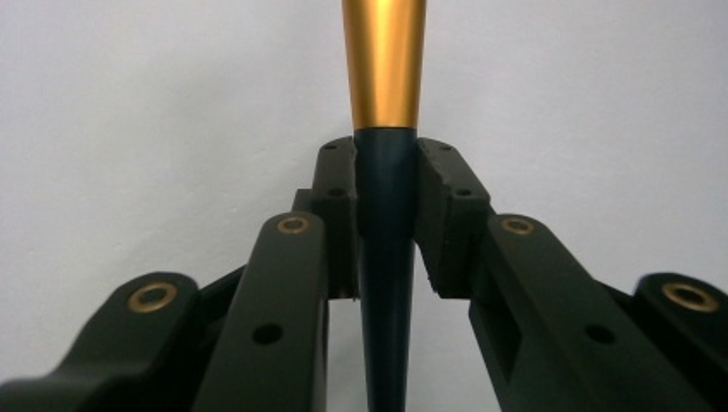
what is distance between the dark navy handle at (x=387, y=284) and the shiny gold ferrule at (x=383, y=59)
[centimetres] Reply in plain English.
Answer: The actual distance between the dark navy handle at (x=387, y=284) and the shiny gold ferrule at (x=383, y=59) is close to 5.5 cm.
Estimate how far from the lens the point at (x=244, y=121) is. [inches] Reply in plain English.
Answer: The point at (x=244, y=121) is at a depth of 7.0 in.
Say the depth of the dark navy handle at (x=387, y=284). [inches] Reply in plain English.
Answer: The distance from the camera to the dark navy handle at (x=387, y=284) is 3.8 in.
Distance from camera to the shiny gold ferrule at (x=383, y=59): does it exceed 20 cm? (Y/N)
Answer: N
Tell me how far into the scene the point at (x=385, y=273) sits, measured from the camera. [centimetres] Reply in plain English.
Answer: From the viewpoint of this photo, the point at (x=385, y=273) is 9.6 cm away.
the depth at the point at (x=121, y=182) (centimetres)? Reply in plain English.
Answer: From the lens, the point at (x=121, y=182) is about 16.4 cm away.
